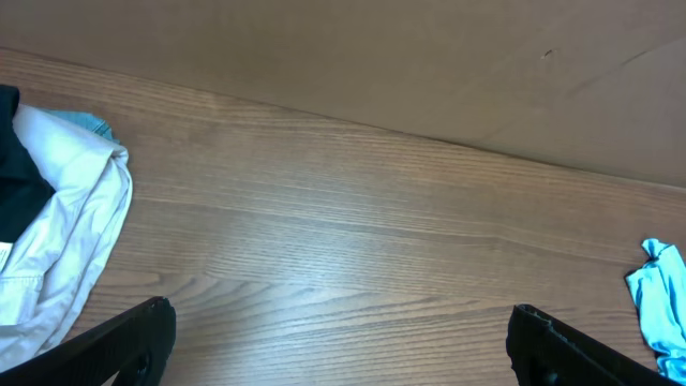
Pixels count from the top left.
Lining my fingers up with the garment at (27,192) takes a sideways move of 11.3 in to the left.
Right now, the cloth at (50,272) is 15.3 in from the gripper tips.
The remaining forward travel before the fingers are even with the garment at (27,192) is 8.2 in.
